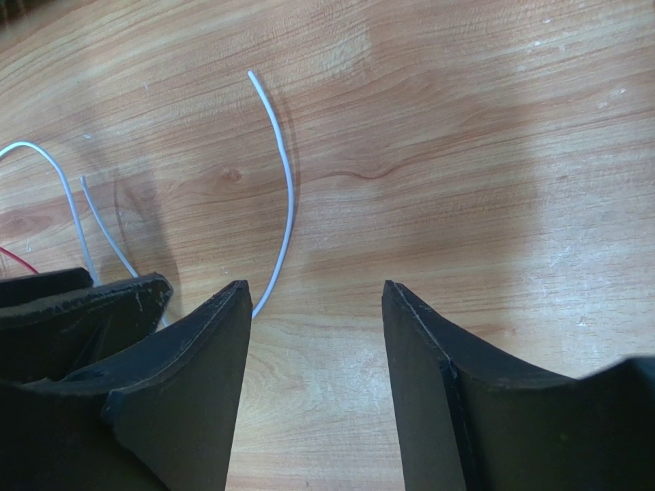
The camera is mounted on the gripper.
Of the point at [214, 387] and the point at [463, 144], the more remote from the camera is the point at [463, 144].
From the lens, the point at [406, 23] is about 15.1 cm away.
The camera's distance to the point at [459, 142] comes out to 15.0 cm.
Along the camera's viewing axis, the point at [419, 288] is 16.1 cm out.
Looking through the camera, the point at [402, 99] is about 15.5 cm away.
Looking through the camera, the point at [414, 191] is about 15.7 cm away.
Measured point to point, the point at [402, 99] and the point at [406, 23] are 2.5 cm apart.
